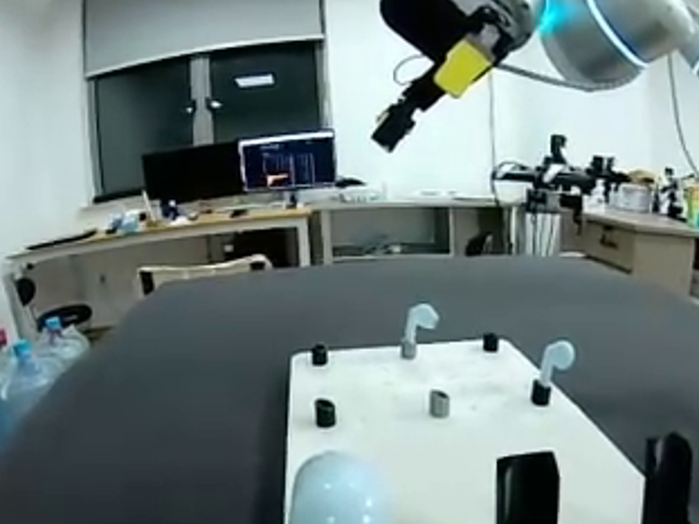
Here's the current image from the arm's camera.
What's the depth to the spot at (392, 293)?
Somewhere near 51.2 centimetres.
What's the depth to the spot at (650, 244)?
Somewhere near 164.1 centimetres.
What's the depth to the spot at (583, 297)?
Somewhere near 48.4 centimetres.
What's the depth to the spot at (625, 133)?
Somewhere near 299.0 centimetres.
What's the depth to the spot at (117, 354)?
Somewhere near 37.2 centimetres.
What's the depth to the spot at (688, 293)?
Somewhere near 170.2 centimetres.
